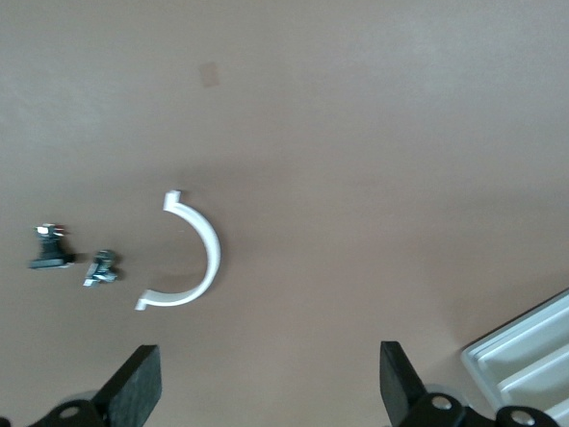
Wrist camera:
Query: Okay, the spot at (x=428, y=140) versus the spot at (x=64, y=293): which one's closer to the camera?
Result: the spot at (x=428, y=140)
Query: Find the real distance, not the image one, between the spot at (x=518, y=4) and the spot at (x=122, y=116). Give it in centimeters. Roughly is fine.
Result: 53 centimetres
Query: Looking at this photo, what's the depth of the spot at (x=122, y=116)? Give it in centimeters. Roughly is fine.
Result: 51 centimetres
